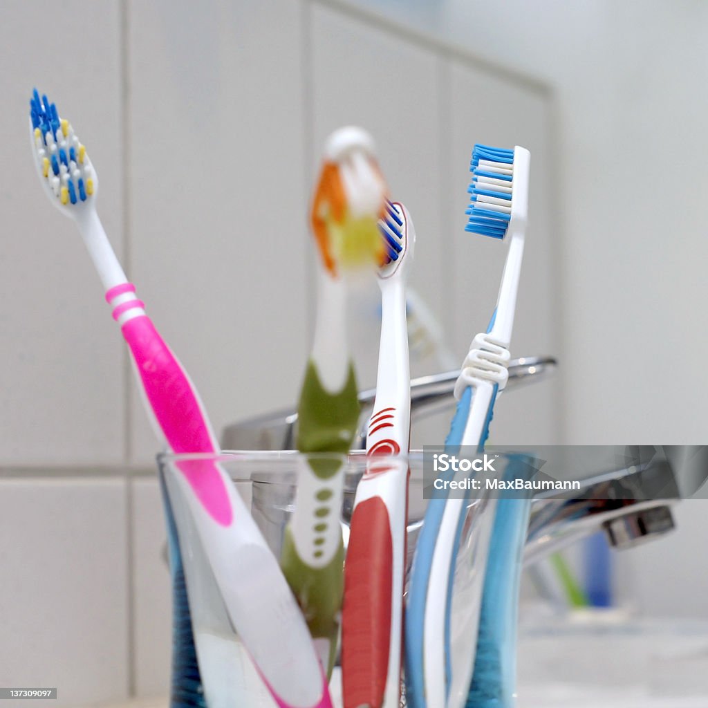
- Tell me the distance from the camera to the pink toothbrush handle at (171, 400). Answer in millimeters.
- 367 millimetres
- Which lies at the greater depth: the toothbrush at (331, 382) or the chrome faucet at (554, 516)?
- the chrome faucet
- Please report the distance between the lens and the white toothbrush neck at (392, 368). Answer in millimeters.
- 383 millimetres
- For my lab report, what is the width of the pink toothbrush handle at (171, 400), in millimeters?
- 12 millimetres
